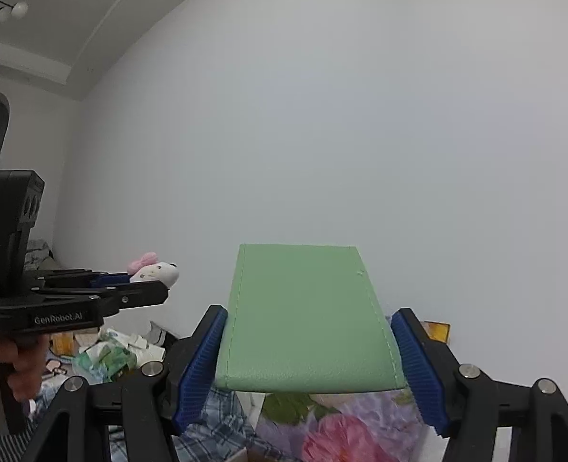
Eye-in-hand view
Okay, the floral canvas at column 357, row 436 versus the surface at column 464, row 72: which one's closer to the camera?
The floral canvas at column 357, row 436
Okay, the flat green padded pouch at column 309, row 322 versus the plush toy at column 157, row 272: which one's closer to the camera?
The flat green padded pouch
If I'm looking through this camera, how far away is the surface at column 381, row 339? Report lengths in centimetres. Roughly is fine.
~11 centimetres
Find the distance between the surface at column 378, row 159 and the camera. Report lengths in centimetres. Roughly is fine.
~53 centimetres
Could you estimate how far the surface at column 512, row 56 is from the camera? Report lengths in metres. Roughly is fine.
~0.38 metres
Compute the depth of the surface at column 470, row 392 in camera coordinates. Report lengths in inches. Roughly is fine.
~2 inches
